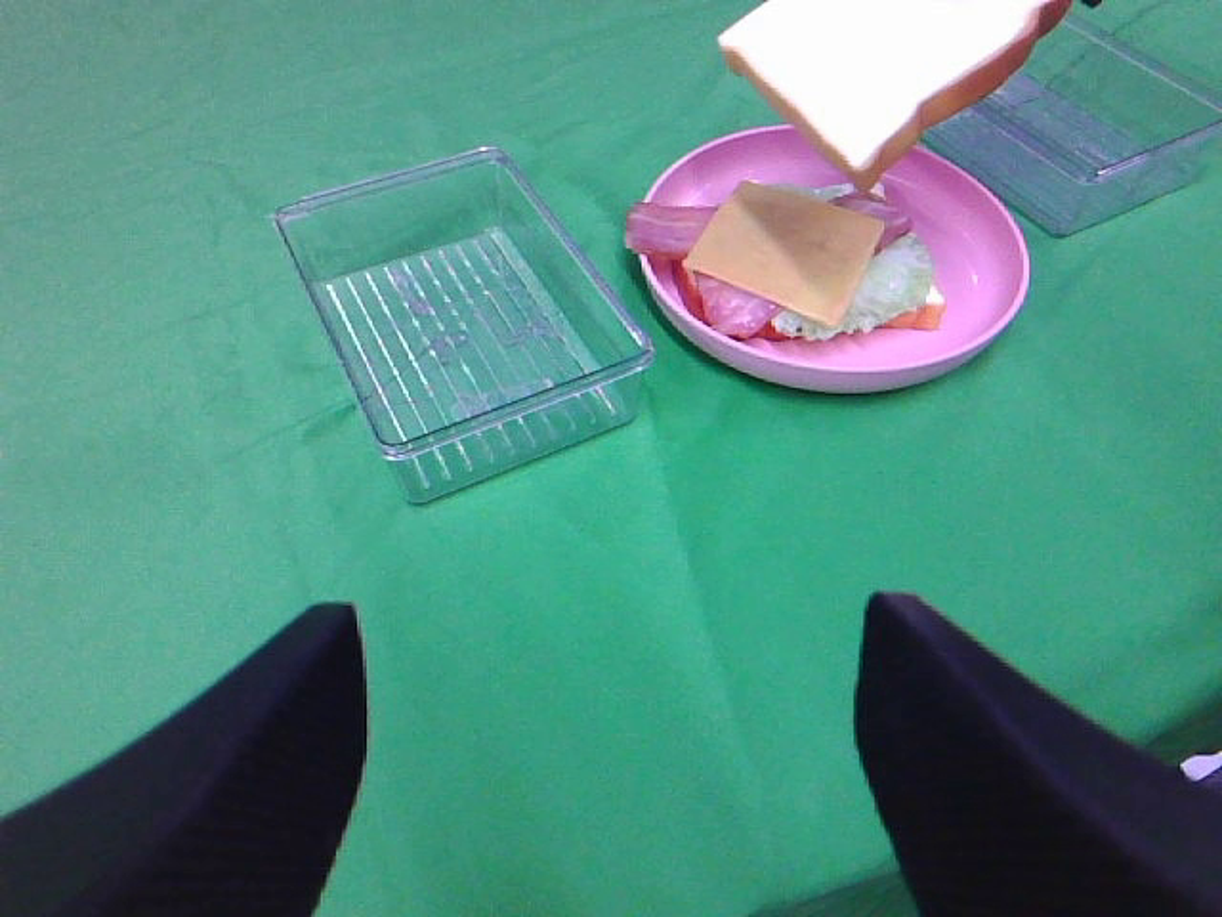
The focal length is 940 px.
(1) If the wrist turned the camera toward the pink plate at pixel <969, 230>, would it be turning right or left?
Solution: Right.
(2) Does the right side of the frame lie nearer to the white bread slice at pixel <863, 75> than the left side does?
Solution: Yes.
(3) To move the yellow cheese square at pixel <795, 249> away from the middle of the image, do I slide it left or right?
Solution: Right.
